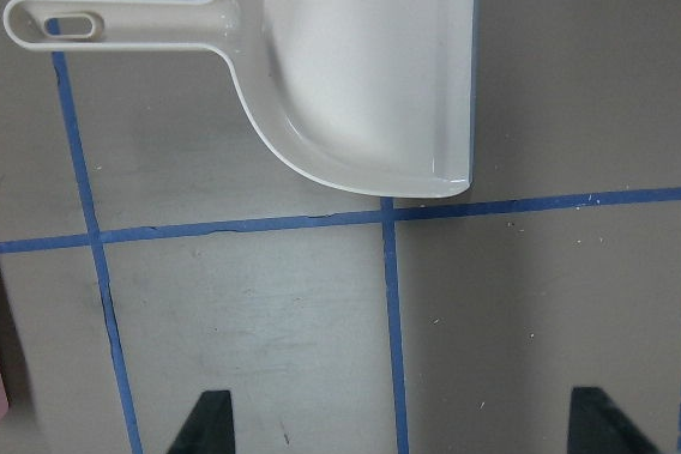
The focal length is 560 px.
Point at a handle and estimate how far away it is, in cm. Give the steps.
Position in the image: (41, 22)
Edge pixels: (6, 30), (239, 18)
Span in pixels = √((239 − 6)² + (30 − 18)²) = 233 px
Real span ≈ 13.3 cm
Distance from the camera = focal length × real span / span in pixels = 560 × 13.3 / 233 = 32.0 cm
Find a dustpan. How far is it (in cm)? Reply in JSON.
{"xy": [353, 64], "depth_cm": 40.6}
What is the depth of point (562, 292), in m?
0.45
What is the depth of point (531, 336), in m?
0.46
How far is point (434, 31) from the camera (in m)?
0.40
